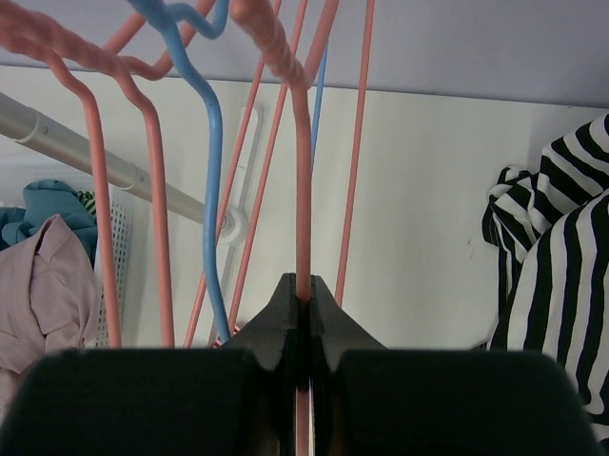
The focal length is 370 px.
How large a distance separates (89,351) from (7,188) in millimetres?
682

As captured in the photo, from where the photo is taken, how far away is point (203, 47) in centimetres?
51.8

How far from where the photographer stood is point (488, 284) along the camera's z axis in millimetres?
477

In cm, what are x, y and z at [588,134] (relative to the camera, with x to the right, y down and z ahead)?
(27.8, -9.7, 36.5)

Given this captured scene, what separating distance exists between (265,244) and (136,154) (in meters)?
0.270

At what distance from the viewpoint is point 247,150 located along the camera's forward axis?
21.67 inches

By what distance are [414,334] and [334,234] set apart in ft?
0.559

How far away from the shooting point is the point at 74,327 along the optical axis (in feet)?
1.439

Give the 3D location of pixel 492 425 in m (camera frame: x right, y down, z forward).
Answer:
(0.015, 0.015, 0.029)

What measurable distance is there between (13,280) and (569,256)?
0.630 m

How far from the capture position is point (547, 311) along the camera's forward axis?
40.3cm

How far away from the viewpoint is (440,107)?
52.9 cm

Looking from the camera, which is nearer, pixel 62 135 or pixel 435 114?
pixel 62 135

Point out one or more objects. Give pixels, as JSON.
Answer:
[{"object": "pink hanger", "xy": [303, 190]}]

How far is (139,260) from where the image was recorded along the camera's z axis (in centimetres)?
56.9

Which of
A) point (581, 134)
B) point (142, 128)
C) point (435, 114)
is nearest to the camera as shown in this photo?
point (581, 134)

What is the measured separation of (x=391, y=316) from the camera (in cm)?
49.1

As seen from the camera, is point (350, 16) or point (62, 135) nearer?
point (62, 135)
